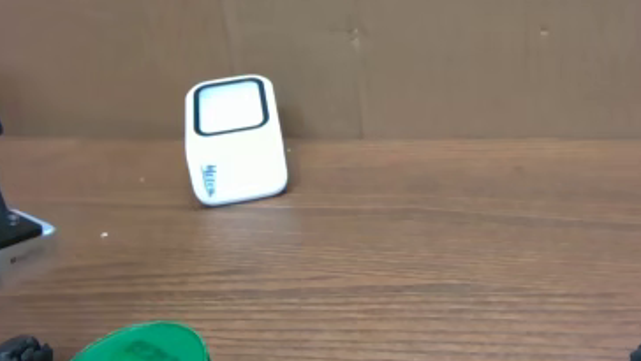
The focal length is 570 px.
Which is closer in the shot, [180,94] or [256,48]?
[256,48]

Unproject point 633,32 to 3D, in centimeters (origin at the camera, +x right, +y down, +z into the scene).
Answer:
(29.6, -14.0, 51.8)

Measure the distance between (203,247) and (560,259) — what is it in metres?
0.285

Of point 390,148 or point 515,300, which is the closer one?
point 515,300

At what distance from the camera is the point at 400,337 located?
0.363 metres

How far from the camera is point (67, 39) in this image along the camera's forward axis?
72.5cm

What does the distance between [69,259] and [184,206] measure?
0.360ft

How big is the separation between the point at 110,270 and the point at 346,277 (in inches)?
7.72

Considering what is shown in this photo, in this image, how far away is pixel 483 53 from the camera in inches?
22.52

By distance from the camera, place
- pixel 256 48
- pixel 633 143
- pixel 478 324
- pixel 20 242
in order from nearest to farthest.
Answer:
pixel 20 242 → pixel 478 324 → pixel 633 143 → pixel 256 48

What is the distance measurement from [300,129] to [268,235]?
8.56 inches

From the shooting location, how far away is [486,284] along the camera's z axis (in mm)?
394

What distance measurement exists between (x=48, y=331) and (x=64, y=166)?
1.052ft

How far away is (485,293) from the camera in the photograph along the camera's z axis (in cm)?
38.7

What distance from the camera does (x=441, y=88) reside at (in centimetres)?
60.4

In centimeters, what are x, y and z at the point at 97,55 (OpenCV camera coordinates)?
(-27.7, -15.7, 72.2)

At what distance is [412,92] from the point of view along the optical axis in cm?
61.6

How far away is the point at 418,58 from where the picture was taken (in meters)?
0.595

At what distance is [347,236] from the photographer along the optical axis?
0.474 m

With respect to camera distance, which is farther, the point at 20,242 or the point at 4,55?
the point at 4,55

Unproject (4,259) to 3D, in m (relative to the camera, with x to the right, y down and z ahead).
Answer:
(-0.165, 0.041, 0.309)

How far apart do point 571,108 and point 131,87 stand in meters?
0.522

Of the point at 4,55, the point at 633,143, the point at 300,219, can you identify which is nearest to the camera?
the point at 300,219
